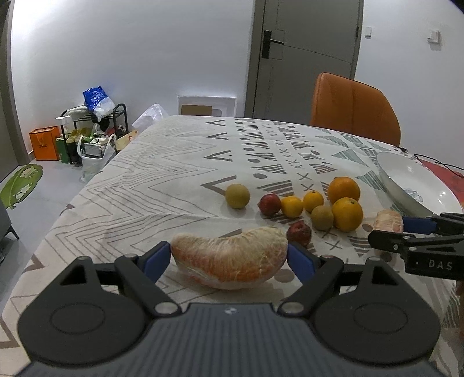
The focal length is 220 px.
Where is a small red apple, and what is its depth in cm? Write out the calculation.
Pixel: (269, 204)
Endpoints: (260, 210), (279, 198)
Size in the image = √((279 - 260)² + (210 - 198)²) = 22 px
Physical size ≈ 2.3 cm
Distance from the camera = focal length · physical size / size in the image = 220 · 2.3 / 22 = 23.0 cm
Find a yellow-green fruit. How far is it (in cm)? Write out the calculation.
Pixel: (237, 194)
Endpoints: (225, 196), (249, 196)
Size in the image = 249 - 225 = 24 px
Physical size ≈ 2.6 cm
Distance from the camera = focal length · physical size / size in the image = 220 · 2.6 / 24 = 23.8 cm
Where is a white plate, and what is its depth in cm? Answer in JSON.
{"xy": [414, 187], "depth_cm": 30.2}
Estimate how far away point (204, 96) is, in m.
1.514
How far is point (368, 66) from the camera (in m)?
1.164
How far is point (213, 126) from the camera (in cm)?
43.3
